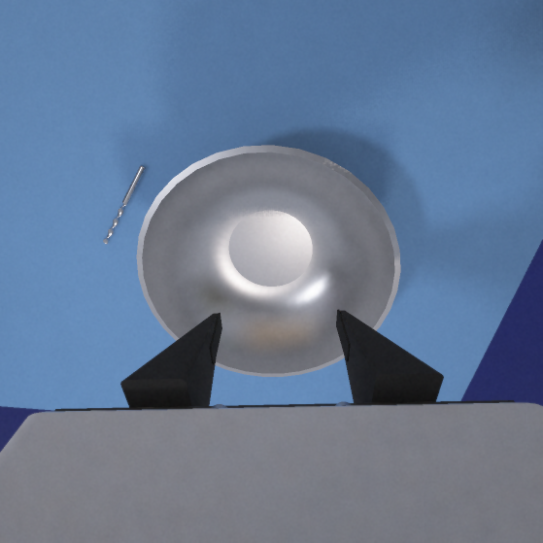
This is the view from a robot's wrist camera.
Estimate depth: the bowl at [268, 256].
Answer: It's 0.216 meters away.
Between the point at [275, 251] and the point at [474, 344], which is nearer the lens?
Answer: the point at [275, 251]
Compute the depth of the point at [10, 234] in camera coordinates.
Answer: I'd estimate 0.222 meters.
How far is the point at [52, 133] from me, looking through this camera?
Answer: The camera is 0.188 meters from the point at [52, 133].
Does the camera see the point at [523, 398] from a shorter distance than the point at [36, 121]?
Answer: nope
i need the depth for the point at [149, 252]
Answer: Somewhere near 0.177 meters.
